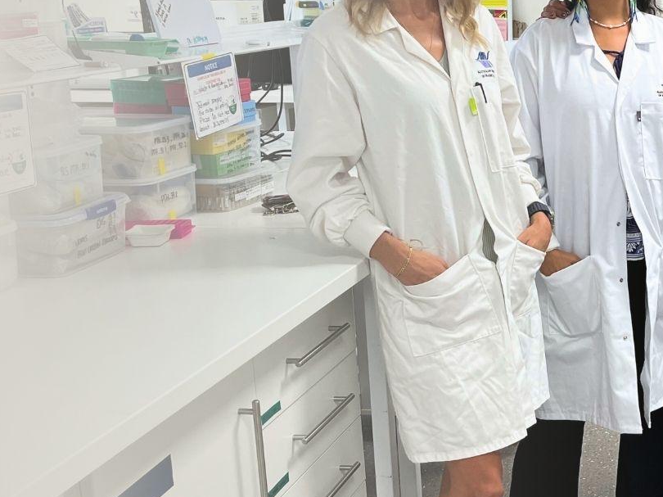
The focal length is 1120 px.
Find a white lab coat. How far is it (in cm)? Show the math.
Position in the image: (435, 210)
Endpoints: (382, 17), (490, 449)
Size in the image = √((490 − 382)² + (449 − 17)²) = 445 px
True size ≈ 79.7 cm
Depth = focal length × true size ÷ size in the image = 1120 × 79.7 ÷ 445 = 200.6 cm
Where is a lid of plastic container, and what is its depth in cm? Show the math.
Position in the image: (78, 212)
Endpoints: (22, 225), (127, 201)
Size in the image = √((127 − 22)² + (225 − 201)²) = 108 px
True size ≈ 20.9 cm
Depth = focal length × true size ÷ size in the image = 1120 × 20.9 ÷ 108 = 216.7 cm
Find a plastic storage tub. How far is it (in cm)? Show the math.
Position in the image: (71, 237)
Endpoints: (20, 258), (127, 204)
Size in the image = √((127 − 20)² + (258 − 204)²) = 120 px
True size ≈ 22.5 cm
Depth = focal length × true size ÷ size in the image = 1120 × 22.5 ÷ 120 = 210.0 cm
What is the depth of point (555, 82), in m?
2.27
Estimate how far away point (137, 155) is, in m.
2.41
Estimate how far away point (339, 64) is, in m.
2.01
